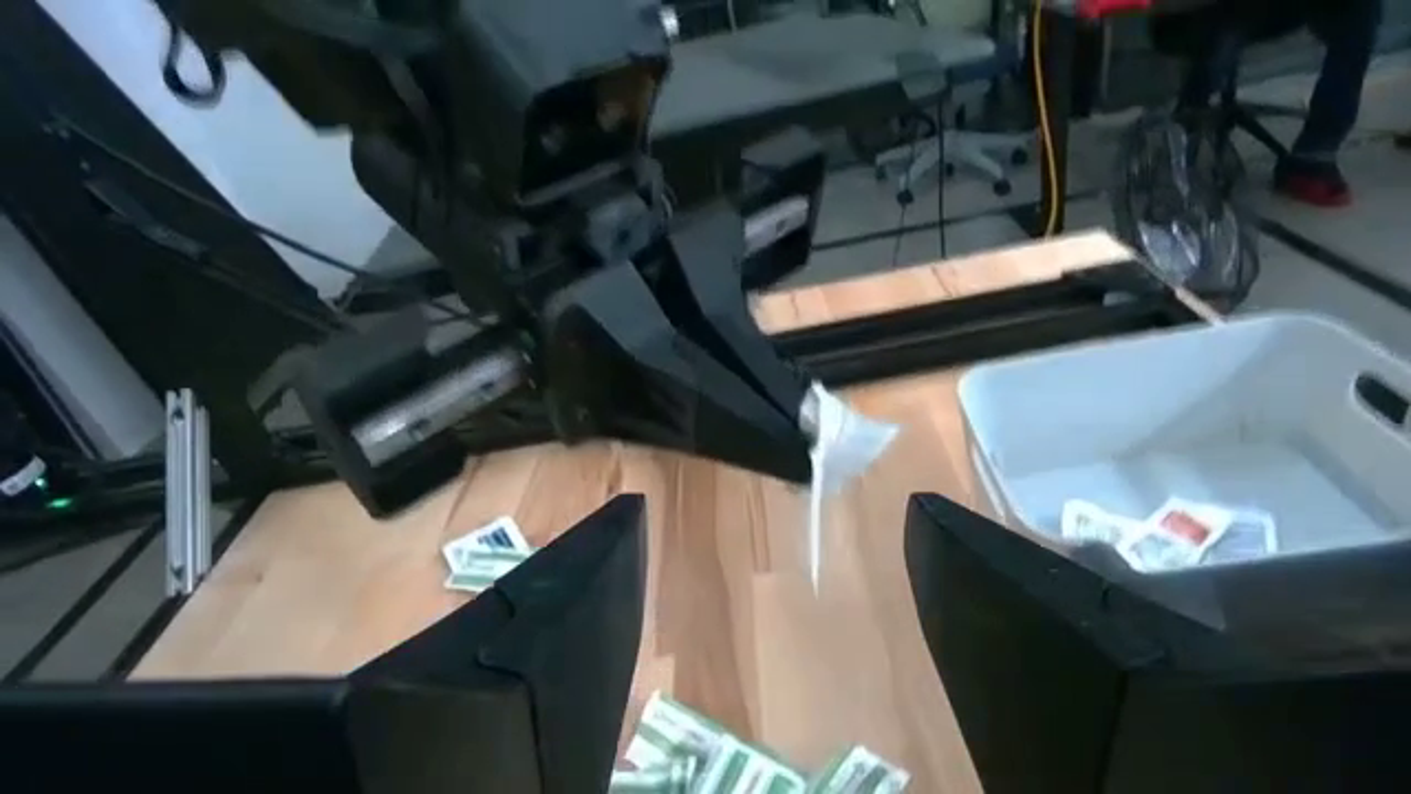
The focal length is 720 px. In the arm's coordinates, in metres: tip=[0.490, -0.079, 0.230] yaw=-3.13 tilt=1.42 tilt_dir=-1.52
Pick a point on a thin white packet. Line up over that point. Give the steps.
Thin white packet: at (854, 437)
Where the gripper would land: below the picture
Offset right in the picture ≈ 0.017 m
Offset up in the picture ≈ 0.065 m
Picture right, in the arm's axes = (cos(yaw), sin(yaw)) = (cos(-3.13), sin(-3.13)) = (-1.000, -0.012)
Picture up, in the arm's axes = (-sin(yaw), cos(yaw)) = (0.012, -1.000)
Move = offset right * picture right + offset up * picture up = 0.017 * (-1.000, -0.012) + 0.065 * (0.012, -1.000) = (-0.016, -0.065) m
New position = tip + move = (0.490, -0.079) + (-0.016, -0.065) = (0.474, -0.144) m
Length of the move = sqrt((-0.016)^2 + (-0.065)^2) = 0.067 m
Lined up to begin with (within 0.02 m)? 0.067 >= 0.02, so no
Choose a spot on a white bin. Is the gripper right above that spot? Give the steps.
White bin: at (1218, 415)
Where the gripper would land: below the picture
Offset right in the picture ≈ 0.238 m
Offset up in the picture ≈ 0.260 m
Picture right, in the arm's axes = (cos(yaw), sin(yaw)) = (cos(-3.13), sin(-3.13)) = (-1.000, -0.012)
Picture up, in the arm's axes = (-sin(yaw), cos(yaw)) = (0.012, -1.000)
Move = offset right * picture right + offset up * picture up = 0.238 * (-1.000, -0.012) + 0.260 * (0.012, -1.000) = (-0.235, -0.263) m
New position = tip + move = (0.490, -0.079) + (-0.235, -0.263) = (0.255, -0.342) m
Length of the move = sqrt((-0.235)^2 + (-0.263)^2) = 0.353 m
Lined up (within 0.02 m)? 0.353 >= 0.02, so no
